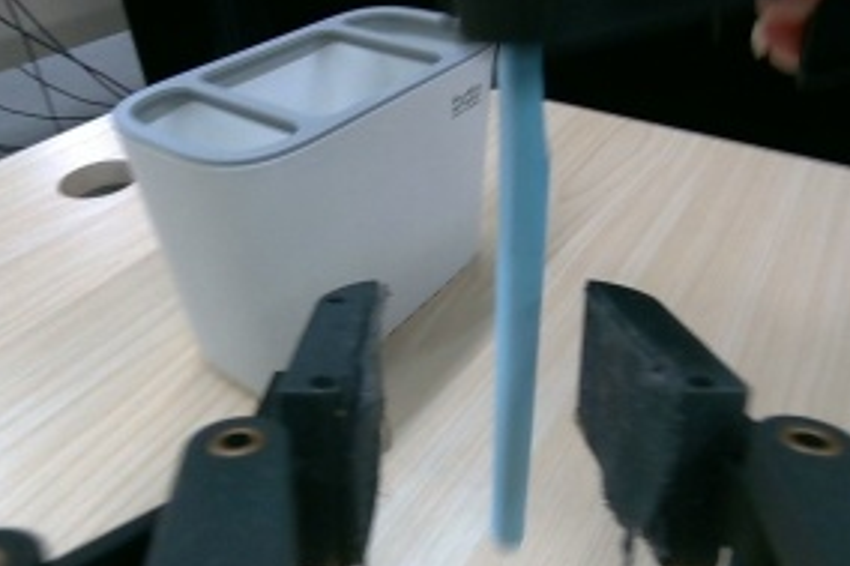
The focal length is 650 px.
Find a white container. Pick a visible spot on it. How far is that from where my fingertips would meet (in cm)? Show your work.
Where the fingertips would meet: at (486, 330), depth: about 11.4 cm
White container: at (306, 145), depth: about 19.6 cm
Ahead = object depth - fingertip depth = 19.6 - 11.4 = 8.2 cm
Right of the fingertips: about -4.7 cm
Down from the fingertips: about -5.0 cm
Straight-line distance = sqrt(ahead^2 + right^2 + down^2) = sqrt(8.2^2 + (-4.7)^2 + (-5.0)^2) = 10.7 cm
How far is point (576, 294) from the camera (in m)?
0.312
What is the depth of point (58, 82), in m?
1.951
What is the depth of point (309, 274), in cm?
22.6
